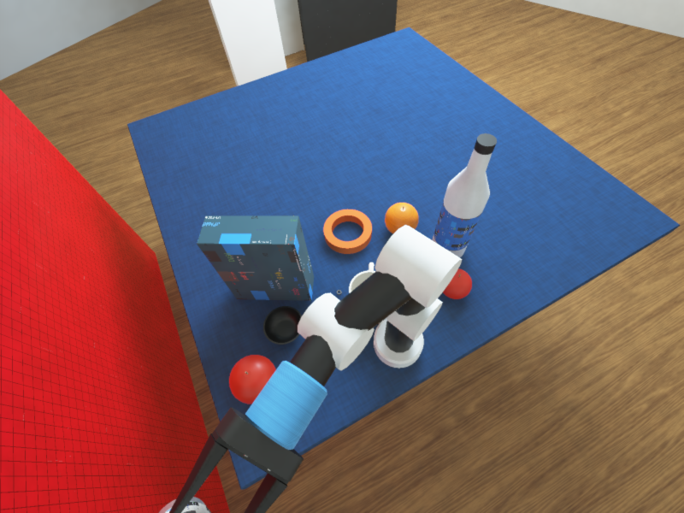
**Find out if the bottle at <465, 199> is farther than 1000 mm from the camera
(Y/N)**
N

**Please report the distance between the lens and pixel <324, 436>. Measure in millimeters.**
about 608 mm

**Straight-line distance, the bowl at <282, 325> to the box at <259, 256> in millimeters?**
about 186 mm

**What's the z-distance of the bowl at <282, 325> from the camera in millimeters?**
about 717 mm

**Out of the box at <259, 256> and pixel <267, 83>, which is closer in?**
the box at <259, 256>

